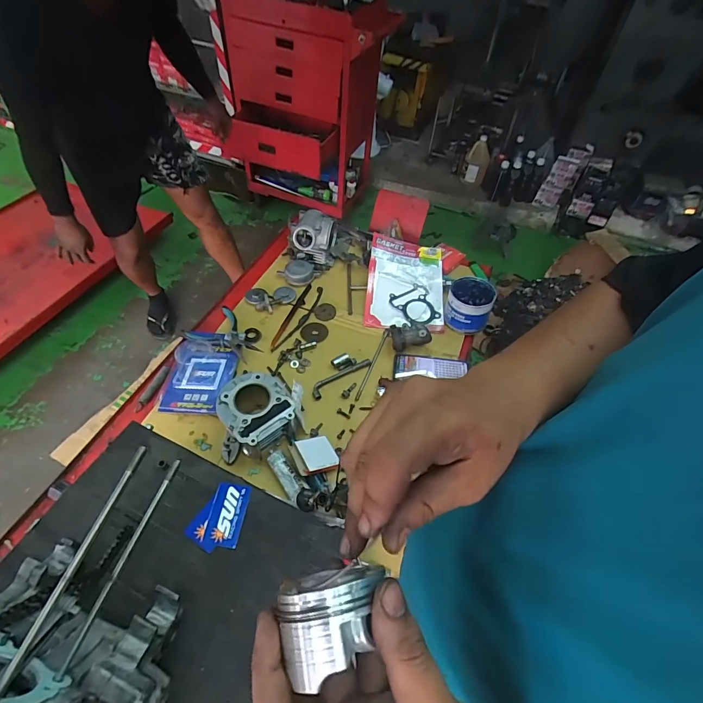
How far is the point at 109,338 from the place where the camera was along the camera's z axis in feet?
5.571

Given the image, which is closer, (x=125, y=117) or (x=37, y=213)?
(x=125, y=117)

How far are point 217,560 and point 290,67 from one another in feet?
6.520

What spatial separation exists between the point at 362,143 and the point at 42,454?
2222mm

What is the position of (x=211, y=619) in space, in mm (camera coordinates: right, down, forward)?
(-151, 289, 424)

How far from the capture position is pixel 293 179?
7.130 ft

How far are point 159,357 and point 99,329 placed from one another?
314 millimetres

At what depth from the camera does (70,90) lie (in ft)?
3.357

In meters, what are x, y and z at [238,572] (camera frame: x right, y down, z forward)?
(-0.130, 0.253, 0.449)

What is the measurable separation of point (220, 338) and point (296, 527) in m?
0.489

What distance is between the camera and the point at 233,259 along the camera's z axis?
1.760 meters

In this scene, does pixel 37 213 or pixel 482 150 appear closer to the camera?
pixel 37 213

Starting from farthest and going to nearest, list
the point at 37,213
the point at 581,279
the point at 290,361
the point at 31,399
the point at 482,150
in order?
1. the point at 482,150
2. the point at 581,279
3. the point at 37,213
4. the point at 31,399
5. the point at 290,361

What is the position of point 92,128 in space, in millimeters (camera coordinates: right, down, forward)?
(-754, -648, 1141)

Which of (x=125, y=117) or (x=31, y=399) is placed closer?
(x=125, y=117)

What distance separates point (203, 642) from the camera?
41.4 cm

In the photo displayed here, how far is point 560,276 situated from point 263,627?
7.695ft

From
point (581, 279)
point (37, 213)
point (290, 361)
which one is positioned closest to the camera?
point (290, 361)

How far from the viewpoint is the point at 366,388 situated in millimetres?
811

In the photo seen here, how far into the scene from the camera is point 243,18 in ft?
5.630

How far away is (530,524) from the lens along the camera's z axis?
9.23 inches

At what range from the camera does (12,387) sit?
1.518m

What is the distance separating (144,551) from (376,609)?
15.03 inches
